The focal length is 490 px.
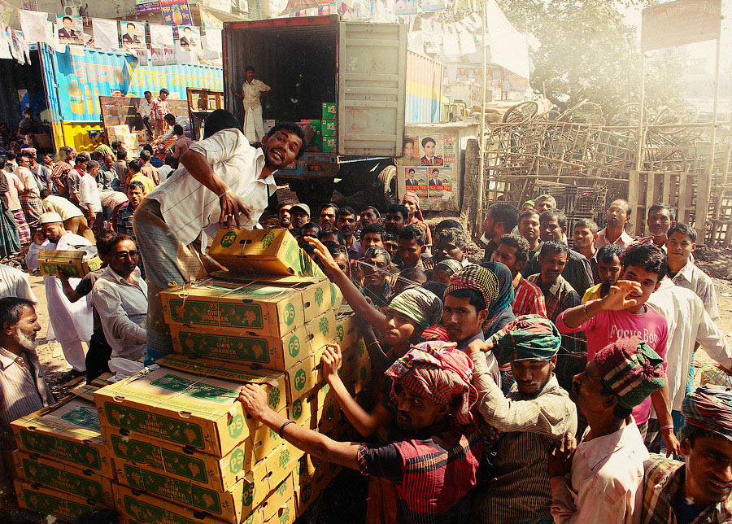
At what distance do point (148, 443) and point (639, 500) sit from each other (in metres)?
1.79

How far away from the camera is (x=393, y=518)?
2.02 m

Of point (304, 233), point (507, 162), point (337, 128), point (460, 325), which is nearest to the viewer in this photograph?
point (460, 325)

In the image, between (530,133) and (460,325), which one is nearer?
(460,325)

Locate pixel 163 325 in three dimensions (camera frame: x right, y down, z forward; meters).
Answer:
(-1.09, 0.34, 2.63)

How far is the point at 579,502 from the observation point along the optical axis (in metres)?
1.64

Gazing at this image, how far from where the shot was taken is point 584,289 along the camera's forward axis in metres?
3.74

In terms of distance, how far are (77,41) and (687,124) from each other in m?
19.0

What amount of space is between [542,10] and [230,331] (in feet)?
73.4

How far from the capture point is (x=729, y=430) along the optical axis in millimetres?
1409

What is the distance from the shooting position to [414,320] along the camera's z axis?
97.1 inches

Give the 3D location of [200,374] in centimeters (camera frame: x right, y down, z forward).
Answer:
(-72, 49, 215)

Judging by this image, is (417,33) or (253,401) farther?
(417,33)

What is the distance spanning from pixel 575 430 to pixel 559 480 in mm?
223

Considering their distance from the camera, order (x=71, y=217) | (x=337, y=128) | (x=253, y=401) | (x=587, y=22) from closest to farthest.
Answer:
(x=253, y=401), (x=71, y=217), (x=337, y=128), (x=587, y=22)

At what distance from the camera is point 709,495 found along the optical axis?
143cm

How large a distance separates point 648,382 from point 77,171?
36.1ft

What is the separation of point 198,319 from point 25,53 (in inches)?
706

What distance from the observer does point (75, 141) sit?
51.6 ft

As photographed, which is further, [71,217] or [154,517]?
[71,217]

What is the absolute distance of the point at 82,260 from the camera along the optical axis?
143 inches

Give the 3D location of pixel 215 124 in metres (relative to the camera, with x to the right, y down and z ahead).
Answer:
(-0.99, -0.90, 3.23)

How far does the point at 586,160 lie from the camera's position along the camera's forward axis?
30.9 feet
